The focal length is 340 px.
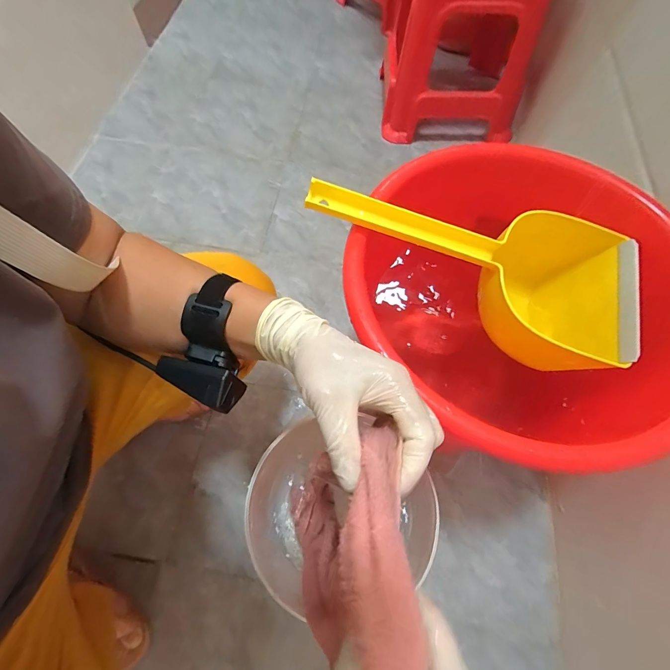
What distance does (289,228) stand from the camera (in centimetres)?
80.0

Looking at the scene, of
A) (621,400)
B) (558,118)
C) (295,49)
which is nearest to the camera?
(621,400)

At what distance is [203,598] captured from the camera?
1.656ft

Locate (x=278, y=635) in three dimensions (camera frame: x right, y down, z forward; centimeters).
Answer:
(-8.0, 42.8, 48.0)

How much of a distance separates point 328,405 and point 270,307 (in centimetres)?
9.2

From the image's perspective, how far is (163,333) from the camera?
272mm

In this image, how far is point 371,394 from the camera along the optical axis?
21.1 centimetres

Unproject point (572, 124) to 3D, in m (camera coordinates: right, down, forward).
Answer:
(0.861, -0.762, 1.219)

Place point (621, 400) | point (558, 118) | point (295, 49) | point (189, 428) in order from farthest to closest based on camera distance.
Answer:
point (558, 118) > point (295, 49) > point (189, 428) > point (621, 400)

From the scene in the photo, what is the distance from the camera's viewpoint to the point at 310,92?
0.987 metres

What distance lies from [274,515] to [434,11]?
1.063 meters

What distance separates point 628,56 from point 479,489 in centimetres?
124.5

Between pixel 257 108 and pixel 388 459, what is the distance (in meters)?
1.084

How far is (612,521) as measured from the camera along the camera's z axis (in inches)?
19.78

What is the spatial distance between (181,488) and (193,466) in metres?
0.038

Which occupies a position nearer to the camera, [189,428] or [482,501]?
[482,501]

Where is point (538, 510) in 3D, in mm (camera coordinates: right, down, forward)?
(339, 292, 562)

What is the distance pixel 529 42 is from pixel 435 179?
776 millimetres

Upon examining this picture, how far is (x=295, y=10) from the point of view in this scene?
1.152 metres

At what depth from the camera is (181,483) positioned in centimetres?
57.1

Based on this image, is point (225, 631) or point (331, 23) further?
point (331, 23)

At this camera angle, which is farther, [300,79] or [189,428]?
[300,79]

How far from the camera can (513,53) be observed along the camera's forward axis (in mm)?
903
